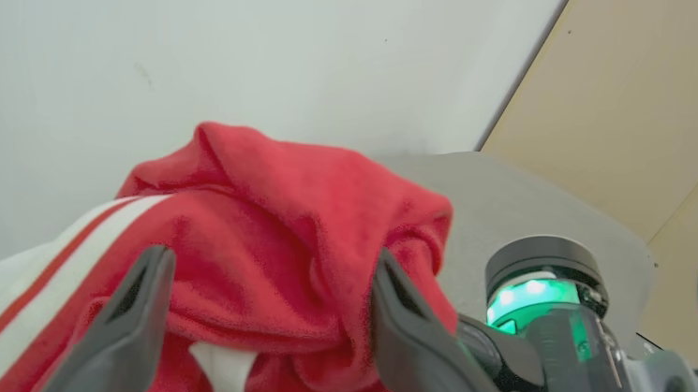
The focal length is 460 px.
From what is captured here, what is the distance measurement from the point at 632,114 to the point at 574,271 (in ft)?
3.921

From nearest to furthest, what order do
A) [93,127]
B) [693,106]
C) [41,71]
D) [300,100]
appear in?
[41,71], [93,127], [300,100], [693,106]

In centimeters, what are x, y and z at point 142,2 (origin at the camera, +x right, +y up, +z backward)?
(-24.6, 23.6, -52.6)

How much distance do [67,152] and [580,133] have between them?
3.930ft

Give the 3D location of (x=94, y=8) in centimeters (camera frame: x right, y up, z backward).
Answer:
(-28.5, 21.5, -48.3)

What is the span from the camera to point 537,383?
14.9 centimetres

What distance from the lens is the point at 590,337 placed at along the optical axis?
0.537 ft

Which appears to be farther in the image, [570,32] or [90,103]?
[570,32]

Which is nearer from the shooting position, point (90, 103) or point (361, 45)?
point (90, 103)

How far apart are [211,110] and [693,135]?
1.054 m

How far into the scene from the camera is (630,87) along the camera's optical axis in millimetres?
1226

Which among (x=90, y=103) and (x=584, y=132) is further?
(x=584, y=132)

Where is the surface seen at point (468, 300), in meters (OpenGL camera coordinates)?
(0.145, -0.131, -0.601)

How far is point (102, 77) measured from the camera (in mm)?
527

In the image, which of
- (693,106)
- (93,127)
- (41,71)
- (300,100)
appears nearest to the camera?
(41,71)

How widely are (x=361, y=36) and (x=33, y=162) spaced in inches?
24.05

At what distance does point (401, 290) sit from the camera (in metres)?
0.093

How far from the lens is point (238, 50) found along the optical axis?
677 mm

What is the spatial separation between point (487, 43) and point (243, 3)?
2.784 feet

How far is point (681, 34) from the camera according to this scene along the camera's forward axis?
3.720 feet

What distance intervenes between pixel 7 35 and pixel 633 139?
1.290m

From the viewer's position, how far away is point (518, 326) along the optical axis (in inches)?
7.68

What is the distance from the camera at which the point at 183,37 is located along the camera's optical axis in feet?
1.948
